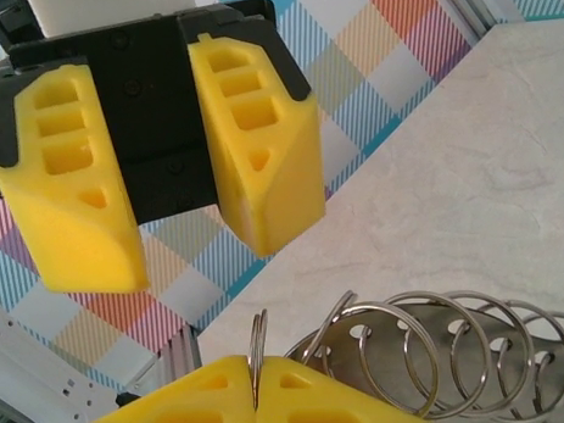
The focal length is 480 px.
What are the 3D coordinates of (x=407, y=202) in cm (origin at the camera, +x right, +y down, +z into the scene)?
(16.1, -1.1, 63.2)

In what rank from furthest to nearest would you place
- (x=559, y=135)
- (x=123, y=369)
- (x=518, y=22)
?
(x=123, y=369), (x=518, y=22), (x=559, y=135)

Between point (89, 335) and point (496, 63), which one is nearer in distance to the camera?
point (496, 63)

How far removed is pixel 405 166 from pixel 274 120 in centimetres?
60.4

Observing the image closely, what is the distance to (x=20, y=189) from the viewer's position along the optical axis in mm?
97

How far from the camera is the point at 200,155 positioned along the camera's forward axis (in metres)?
0.17

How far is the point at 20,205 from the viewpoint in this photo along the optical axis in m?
0.10

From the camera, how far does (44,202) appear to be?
9.5 centimetres

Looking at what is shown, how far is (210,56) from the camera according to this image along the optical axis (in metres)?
0.13

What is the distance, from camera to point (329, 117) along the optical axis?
32.12 inches

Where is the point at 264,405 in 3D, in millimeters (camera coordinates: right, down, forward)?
(-3, 29, 72)

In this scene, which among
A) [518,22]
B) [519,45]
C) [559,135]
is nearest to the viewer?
[559,135]

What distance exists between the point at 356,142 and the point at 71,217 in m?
0.78

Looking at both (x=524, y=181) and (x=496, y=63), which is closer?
(x=524, y=181)

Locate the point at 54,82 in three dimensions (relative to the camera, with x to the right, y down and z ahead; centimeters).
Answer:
(-6.0, -3.4, 12.0)

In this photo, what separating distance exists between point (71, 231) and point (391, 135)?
0.72m

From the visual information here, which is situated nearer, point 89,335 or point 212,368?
point 212,368

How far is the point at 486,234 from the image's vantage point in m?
0.50

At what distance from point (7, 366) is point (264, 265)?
1.627 feet

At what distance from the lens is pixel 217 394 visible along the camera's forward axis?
0.07 m

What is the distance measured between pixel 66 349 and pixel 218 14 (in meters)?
0.81

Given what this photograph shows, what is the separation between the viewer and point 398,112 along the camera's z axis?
85.0cm

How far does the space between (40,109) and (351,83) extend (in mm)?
741
